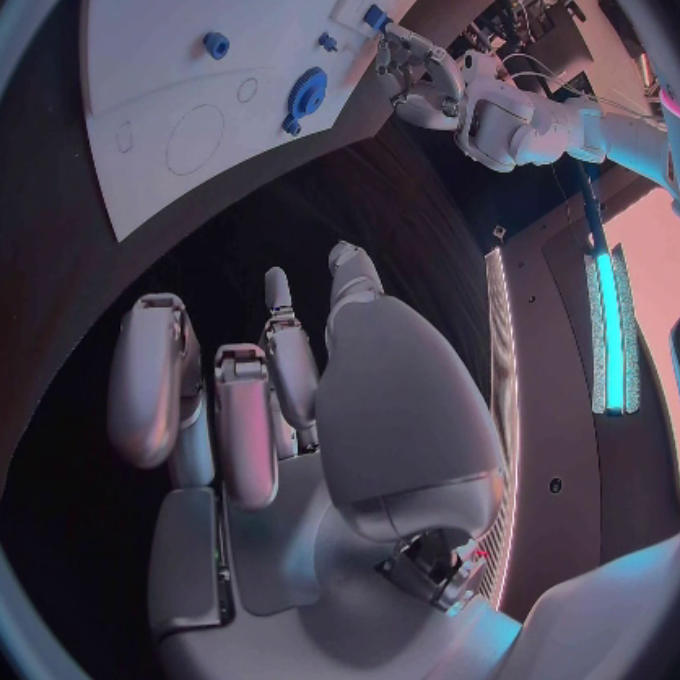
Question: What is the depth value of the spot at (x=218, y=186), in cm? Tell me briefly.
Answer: It's 23.7 centimetres away.

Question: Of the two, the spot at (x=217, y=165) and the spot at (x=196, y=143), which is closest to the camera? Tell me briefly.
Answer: Should be the spot at (x=196, y=143).

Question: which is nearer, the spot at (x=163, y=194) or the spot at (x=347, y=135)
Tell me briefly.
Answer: The spot at (x=163, y=194) is nearer the lens.

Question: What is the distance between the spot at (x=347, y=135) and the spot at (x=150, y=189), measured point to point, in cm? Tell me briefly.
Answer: 52.1 centimetres

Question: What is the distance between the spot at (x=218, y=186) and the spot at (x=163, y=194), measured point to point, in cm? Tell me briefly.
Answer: The distance is about 10.2 centimetres.

